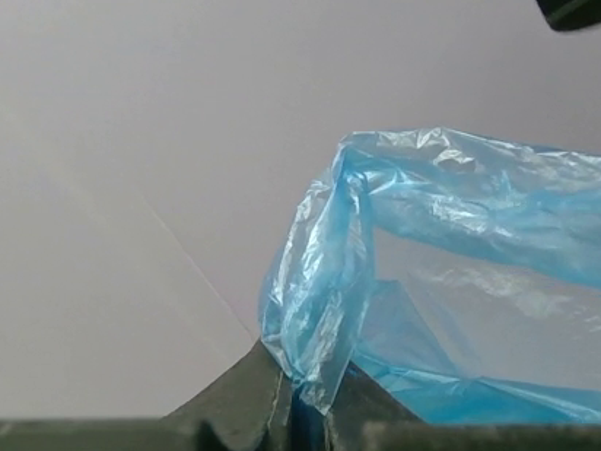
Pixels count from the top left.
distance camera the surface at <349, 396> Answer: 8.7cm
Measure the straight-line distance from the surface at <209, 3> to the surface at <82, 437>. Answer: 48.7cm
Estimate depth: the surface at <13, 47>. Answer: 47.9cm
